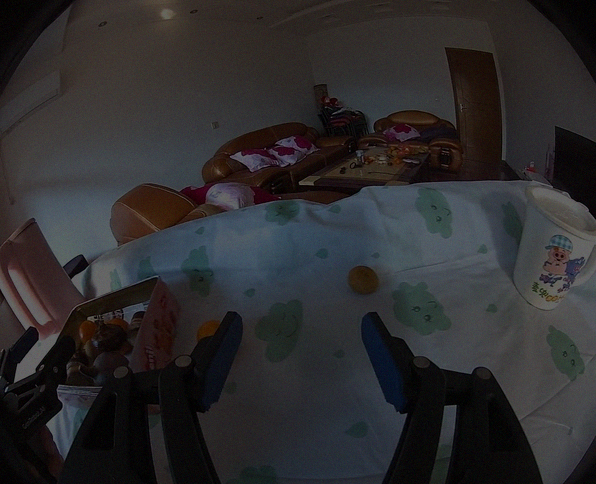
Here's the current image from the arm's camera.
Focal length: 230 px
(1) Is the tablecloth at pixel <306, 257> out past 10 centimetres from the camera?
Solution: yes
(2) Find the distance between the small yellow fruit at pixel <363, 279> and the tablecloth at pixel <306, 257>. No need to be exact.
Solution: 7 centimetres
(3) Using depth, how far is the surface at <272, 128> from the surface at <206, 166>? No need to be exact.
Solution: 114 centimetres
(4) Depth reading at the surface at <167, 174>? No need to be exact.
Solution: 209 centimetres
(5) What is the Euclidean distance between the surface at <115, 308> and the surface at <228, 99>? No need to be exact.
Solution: 313 centimetres
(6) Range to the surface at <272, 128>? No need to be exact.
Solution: 285 centimetres
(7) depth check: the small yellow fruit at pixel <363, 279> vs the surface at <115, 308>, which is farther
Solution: the surface at <115, 308>
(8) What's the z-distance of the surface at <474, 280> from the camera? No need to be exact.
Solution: 19 centimetres
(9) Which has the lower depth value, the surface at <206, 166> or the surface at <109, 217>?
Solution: the surface at <109, 217>
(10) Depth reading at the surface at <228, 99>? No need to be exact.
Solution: 241 centimetres
